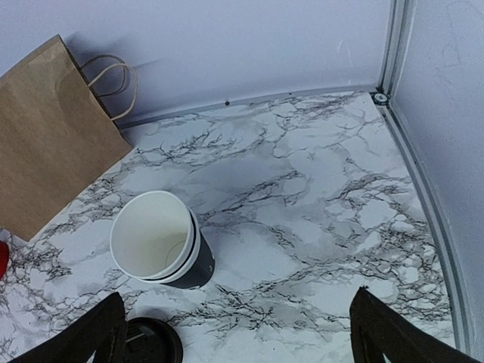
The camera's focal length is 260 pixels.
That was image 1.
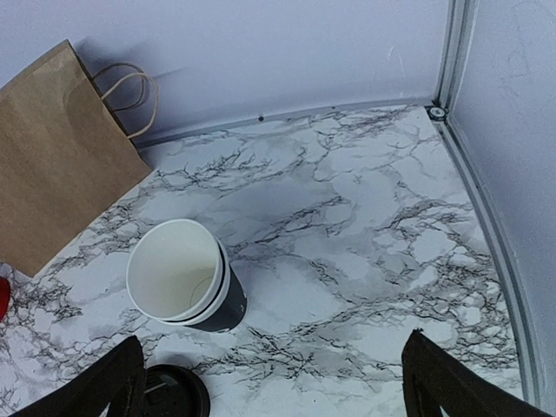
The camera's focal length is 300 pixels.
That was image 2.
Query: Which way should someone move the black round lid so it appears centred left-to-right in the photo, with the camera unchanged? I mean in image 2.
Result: right
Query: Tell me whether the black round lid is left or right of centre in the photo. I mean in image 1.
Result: left
